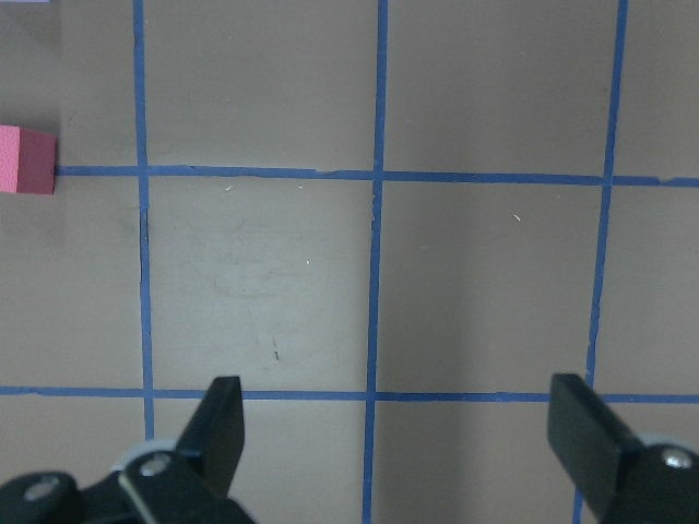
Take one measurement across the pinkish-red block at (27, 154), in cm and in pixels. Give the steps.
Actual span: about 5.9 cm
Opposite edges: (26, 193), (29, 129)
Span in pixels = sqrt((29 - 26)^2 + (193 - 129)^2) = 64 px
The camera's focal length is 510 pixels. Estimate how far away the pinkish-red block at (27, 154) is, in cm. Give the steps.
Depth = focal length * actual span / span in pixels = 510 * 5.9 / 64 = 47.0 cm
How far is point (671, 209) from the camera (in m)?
0.538
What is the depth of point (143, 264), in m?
0.531
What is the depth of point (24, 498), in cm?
8.9
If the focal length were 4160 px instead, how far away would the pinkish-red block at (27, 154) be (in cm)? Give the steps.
Depth = focal length * actual span / span in pixels = 4160 * 5.9 / 64 = 383.5 cm
